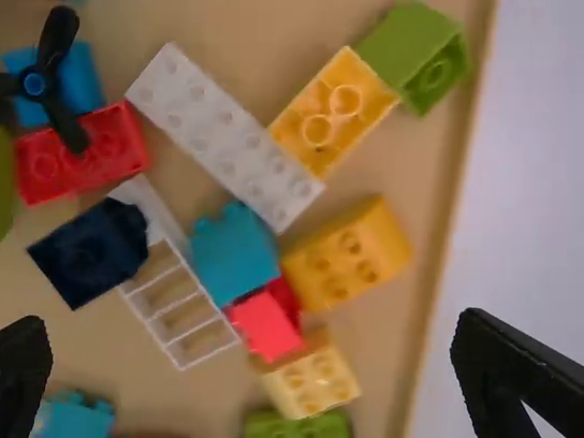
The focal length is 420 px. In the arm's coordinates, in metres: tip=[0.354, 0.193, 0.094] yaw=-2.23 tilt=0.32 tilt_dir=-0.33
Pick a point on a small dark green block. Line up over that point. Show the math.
Small dark green block: at (332, 419)
Where the gripper would land: (275, 222)
Offset right in the image ≈ 0.029 m
Offset up in the image ≈ -0.109 m
Image right, in the arm's axes = (cos(yaw), sin(yaw)) = (cos(-2.23), sin(-2.23)) = (-0.612, -0.790)
Image up, in the arm's axes = (-sin(yaw), cos(yaw)) = (0.790, -0.612)
Move = offset right × image right + offset up × image up = 0.029 × (-0.612, -0.790) + (-0.109) × (0.790, -0.612) = (-0.104, 0.044) m
Goal = tip + move = (0.354, 0.193) + (-0.104, 0.044) = (0.250, 0.237) m
Length of the move = √((-0.104)² + 0.044²) = 0.113 m
Lined up before the move (within 0.02 m)? 0.113 ≥ 0.02, so no
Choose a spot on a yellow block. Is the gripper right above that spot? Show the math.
Yellow block: at (346, 99)
Where the gripper would land: (275, 222)
Offset right in the image ≈ 0.029 m
Offset up in the image ≈ 0.057 m
Image right, in the arm's axes = (cos(yaw), sin(yaw)) = (cos(-2.23), sin(-2.23)) = (-0.612, -0.790)
Image up, in the arm's axes = (-sin(yaw), cos(yaw)) = (0.790, -0.612)
Move = offset right × image right + offset up × image up = 0.029 × (-0.612, -0.790) + 0.057 × (0.790, -0.612) = (0.027, -0.058) m
Goal = tip + move = (0.354, 0.193) + (0.027, -0.058) = (0.381, 0.135) m
Length of the move = √(0.027² + (-0.058)²) = 0.064 m
Lined up (within 0.02 m)? 0.064 ≥ 0.02, so no
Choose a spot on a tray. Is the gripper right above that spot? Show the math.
Tray: at (260, 0)
Where the gripper would land: (275, 222)
Offset right in the image ≈ -0.008 m
Offset up in the image ≈ 0.103 m
Image right, in the arm's axes = (cos(yaw), sin(yaw)) = (cos(-2.23), sin(-2.23)) = (-0.612, -0.790)
Image up, in the arm's axes = (-sin(yaw), cos(yaw)) = (0.790, -0.612)
Move = offset right × image right + offset up × image up = -0.008 × (-0.612, -0.790) + 0.103 × (0.790, -0.612) = (0.086, -0.057) m
Goal = tip + move = (0.354, 0.193) + (0.086, -0.057) = (0.440, 0.136) m
Length of the move = √(0.086² + (-0.057)²) = 0.103 m
Lined up (within 0.02 m)? 0.103 ≥ 0.02, so no
